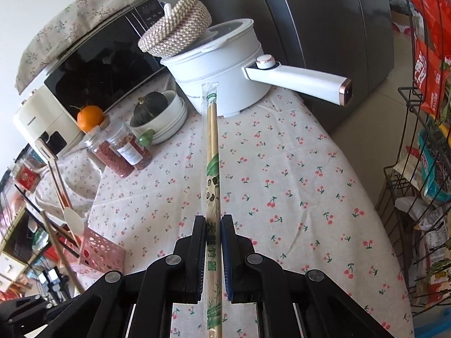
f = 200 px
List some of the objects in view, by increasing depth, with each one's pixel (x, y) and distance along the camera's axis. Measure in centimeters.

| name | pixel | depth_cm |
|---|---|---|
| pink plastic basket | [99, 255] | 27.0 |
| white rice cooker | [230, 54] | 32.7 |
| glass jar | [95, 140] | 39.4 |
| glass jar | [120, 139] | 40.8 |
| orange fruit | [89, 117] | 44.8 |
| white bowl | [173, 111] | 45.9 |
| dark green pumpkin | [148, 107] | 46.1 |

